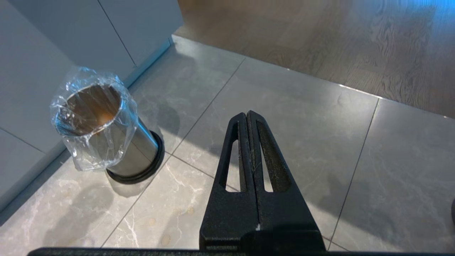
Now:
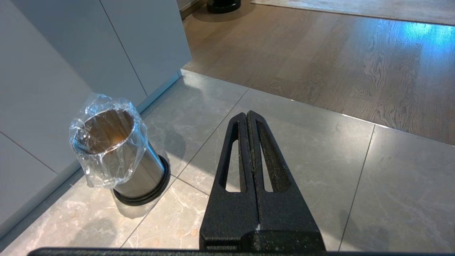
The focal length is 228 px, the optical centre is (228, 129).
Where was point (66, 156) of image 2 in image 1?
[52, 134]
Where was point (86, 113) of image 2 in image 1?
[68, 89]
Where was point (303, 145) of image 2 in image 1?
[303, 120]
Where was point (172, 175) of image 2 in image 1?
[166, 152]
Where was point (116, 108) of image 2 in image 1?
[101, 84]
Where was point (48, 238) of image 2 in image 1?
[43, 217]
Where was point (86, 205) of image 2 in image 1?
[78, 184]
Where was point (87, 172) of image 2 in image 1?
[74, 154]
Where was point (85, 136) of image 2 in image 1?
[69, 114]
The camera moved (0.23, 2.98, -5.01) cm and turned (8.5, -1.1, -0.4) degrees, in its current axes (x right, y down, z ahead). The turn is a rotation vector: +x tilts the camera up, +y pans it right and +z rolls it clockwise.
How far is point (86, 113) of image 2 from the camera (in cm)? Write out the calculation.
Match in image 1: (68, 89)
Lens distortion: small
Corrected for the turn = (68, 89) rotated by (-8.5, 1.1, 0.4) degrees = (77, 122)
Disparity in x = 77 − 86 = -9 px, too small to triangulate
Depth by eye ≈ 71.7 cm
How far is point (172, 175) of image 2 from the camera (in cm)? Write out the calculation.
Match in image 1: (166, 152)
Lens distortion: small
Corrected for the turn = (166, 152) rotated by (-8.5, 1.1, 0.4) degrees = (169, 186)
Disparity in y = 186 − 175 = 11 px
Pixels from centre = 186 − 129 = 57 px
Depth = (focal length × move down − pixels from centre × move ahead) / disparity = (228 × 2.98 − 57 × (-5.01)) / 11 = (679.44 − (-285.57)) / 11 = 965.01 / 11 = 87.7 cm
